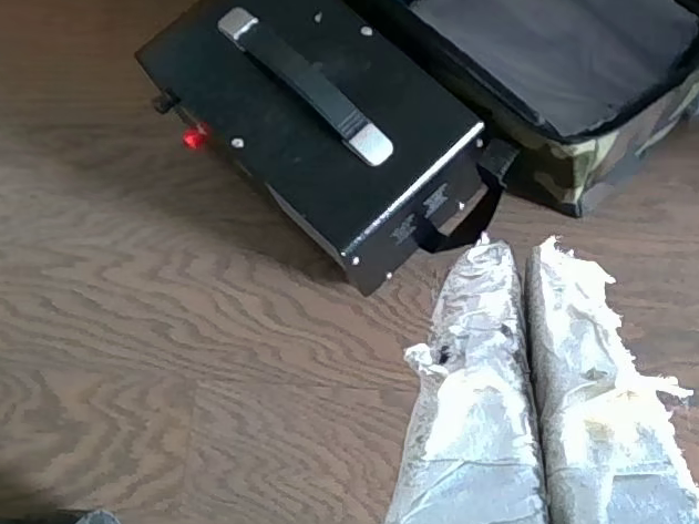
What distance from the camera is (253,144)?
626 mm

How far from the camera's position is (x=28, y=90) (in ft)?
2.806

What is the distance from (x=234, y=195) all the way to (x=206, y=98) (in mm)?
148

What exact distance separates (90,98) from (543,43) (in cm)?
49.5

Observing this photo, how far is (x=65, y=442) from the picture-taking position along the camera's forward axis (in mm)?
719

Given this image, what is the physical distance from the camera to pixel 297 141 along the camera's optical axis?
62.1 centimetres

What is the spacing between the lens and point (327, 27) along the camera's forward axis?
65.0 cm

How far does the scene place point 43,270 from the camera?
2.561ft

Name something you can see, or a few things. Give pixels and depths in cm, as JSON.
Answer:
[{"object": "case", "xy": [311, 109], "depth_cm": 62.9}, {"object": "bag", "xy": [555, 42], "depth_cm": 77.3}]

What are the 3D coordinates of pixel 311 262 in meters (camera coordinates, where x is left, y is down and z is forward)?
(0.036, 0.002, 0.737)

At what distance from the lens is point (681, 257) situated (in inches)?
26.70

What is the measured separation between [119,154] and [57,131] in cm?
7.7

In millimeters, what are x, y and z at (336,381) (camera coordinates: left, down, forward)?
(12, 116, 695)

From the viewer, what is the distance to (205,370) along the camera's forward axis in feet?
2.362

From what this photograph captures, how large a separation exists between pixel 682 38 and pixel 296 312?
1.480 ft
